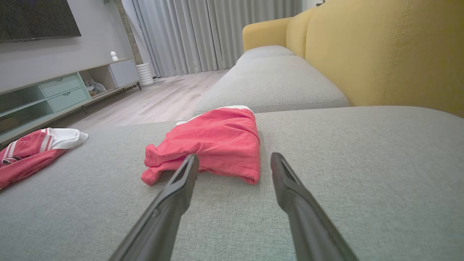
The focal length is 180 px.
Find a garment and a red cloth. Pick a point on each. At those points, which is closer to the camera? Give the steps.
Garment: pixel (33, 151), depth ≈ 34.4 cm
Red cloth: pixel (216, 136), depth ≈ 25.0 cm
Depths: 25.0 < 34.4
Closer: red cloth
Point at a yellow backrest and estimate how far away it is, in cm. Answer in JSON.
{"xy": [384, 46], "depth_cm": 46.3}
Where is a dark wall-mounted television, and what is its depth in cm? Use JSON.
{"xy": [37, 26], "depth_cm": 170.9}
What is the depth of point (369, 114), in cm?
35.5
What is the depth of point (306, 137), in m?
0.296
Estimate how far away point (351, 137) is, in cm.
28.4
